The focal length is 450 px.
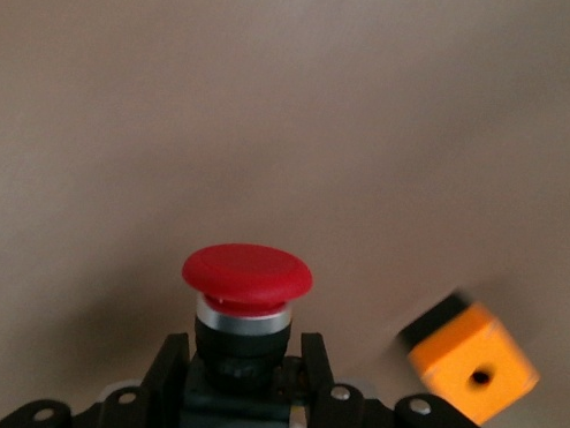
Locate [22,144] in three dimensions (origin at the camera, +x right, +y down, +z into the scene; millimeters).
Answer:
(-213, -56, 351)

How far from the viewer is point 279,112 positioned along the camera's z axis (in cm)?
36.6

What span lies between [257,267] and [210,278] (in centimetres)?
1.5

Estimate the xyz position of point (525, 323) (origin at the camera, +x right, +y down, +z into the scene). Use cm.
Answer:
(23.7, 10.8, 44.8)

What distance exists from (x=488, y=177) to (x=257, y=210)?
209mm

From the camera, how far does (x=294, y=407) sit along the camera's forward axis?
5.61 inches

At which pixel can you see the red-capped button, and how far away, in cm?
(248,278), 12.7 cm

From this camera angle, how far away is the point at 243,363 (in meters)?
0.130

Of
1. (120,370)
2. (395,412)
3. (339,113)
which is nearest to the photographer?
(395,412)

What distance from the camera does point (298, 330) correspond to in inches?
16.65

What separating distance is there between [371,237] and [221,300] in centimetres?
29.2

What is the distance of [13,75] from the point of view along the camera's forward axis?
0.336 m

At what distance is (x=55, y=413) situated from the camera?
108 millimetres

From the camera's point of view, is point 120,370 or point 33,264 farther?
point 120,370

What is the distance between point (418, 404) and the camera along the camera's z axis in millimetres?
110

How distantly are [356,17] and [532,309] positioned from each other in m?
0.325

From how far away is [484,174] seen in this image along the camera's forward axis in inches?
15.76

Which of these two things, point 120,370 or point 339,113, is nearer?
point 339,113
